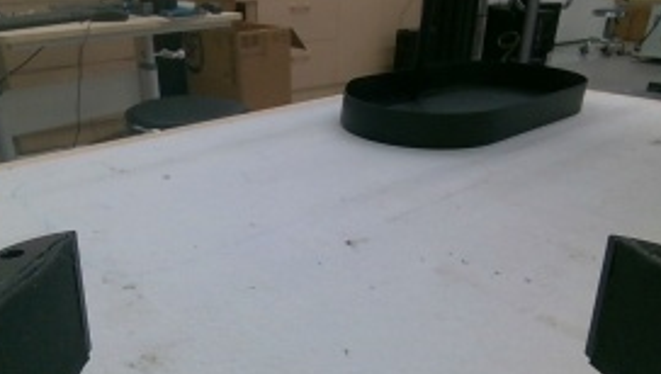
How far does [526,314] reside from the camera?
0.231 m

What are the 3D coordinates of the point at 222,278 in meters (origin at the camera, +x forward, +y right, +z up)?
(0.248, -0.052, -0.044)

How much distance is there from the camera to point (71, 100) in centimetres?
185.5

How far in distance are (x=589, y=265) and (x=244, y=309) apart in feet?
0.571

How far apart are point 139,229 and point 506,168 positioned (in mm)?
266

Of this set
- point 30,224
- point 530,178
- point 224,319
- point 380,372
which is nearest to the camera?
point 380,372

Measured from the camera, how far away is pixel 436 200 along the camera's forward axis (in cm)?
34.3

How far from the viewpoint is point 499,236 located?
0.300 meters

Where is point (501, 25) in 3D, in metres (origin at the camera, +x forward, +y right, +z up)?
(3.610, 1.098, 1.041)

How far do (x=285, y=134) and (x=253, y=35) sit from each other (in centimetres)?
194.5

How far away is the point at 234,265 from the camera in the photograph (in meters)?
0.260

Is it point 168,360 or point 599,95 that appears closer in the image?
point 168,360

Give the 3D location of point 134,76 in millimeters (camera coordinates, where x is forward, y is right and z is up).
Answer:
(2002, -754, 424)

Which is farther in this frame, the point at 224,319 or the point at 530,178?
the point at 530,178

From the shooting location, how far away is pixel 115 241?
0.913 ft

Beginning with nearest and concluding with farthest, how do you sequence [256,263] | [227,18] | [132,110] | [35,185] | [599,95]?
1. [256,263]
2. [35,185]
3. [599,95]
4. [132,110]
5. [227,18]

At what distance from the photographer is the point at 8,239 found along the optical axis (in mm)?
276

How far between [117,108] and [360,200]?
187.5 centimetres

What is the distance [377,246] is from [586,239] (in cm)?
11.6

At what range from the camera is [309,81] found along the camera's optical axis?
3.141 metres

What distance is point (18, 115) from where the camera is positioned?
1.733 meters

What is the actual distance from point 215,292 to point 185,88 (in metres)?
2.543

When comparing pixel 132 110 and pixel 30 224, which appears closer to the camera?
pixel 30 224
